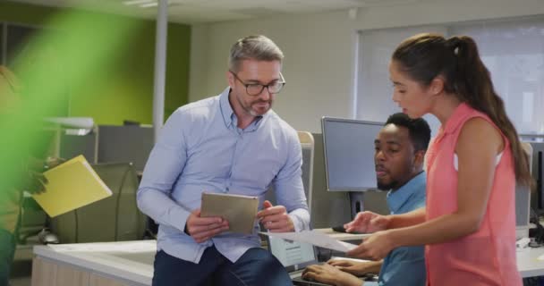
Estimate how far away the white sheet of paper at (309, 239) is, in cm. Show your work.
Edge pixels: (260, 232), (349, 251)
Actual size ≈ 21.6 cm
Size in the image = sqrt((349 - 260)^2 + (251 - 232)^2) = 91 px
Focal length ≈ 740 px
Depth = focal length * actual size / size in the image = 740 * 21.6 / 91 = 175.6 cm
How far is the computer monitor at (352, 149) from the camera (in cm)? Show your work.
Edge pixels: (352, 119), (352, 191)
Actual size ≈ 29.8 cm
Size in the image = 191 - 119 = 72 px
Depth = focal length * actual size / size in the image = 740 * 29.8 / 72 = 306.3 cm
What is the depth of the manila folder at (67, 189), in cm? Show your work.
Edge pixels: (37, 202), (97, 174)
Actual size ≈ 21.9 cm
Size in the image = sqrt((97 - 37)^2 + (202 - 174)^2) = 66 px
Depth = focal length * actual size / size in the image = 740 * 21.9 / 66 = 245.5 cm
